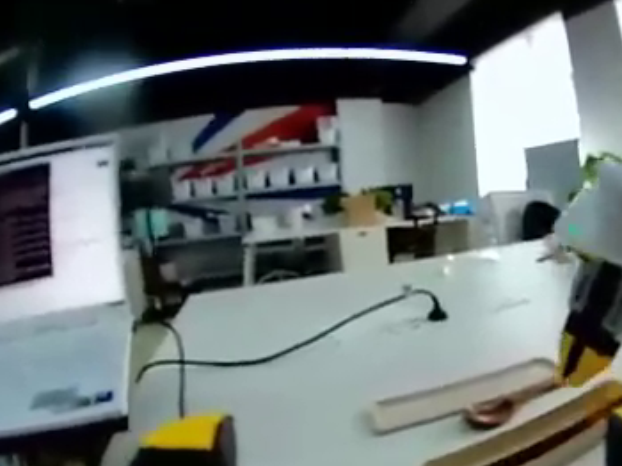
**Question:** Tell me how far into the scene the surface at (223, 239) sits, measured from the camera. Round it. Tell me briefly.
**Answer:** The surface at (223, 239) lies at roughly 5.0 m from the camera.

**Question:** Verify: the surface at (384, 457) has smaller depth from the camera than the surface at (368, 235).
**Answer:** Yes.

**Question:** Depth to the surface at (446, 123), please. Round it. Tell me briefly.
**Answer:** The surface at (446, 123) sits 4.6 m from the camera.

